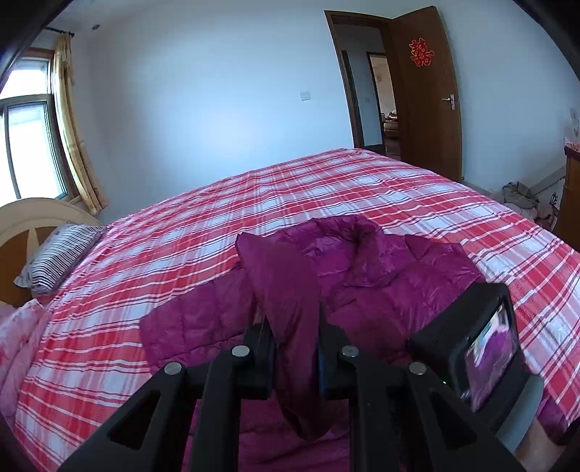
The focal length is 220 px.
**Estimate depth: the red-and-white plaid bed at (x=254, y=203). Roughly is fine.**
Around 693 millimeters

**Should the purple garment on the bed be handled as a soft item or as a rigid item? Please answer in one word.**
Soft

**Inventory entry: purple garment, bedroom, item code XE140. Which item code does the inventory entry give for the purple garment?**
Item code XE140

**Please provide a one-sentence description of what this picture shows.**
A black gripper holds part of a purple garment that is spread out on a bed with a red-and-white striped cover, in a room with pale walls, a window and an open brown door.

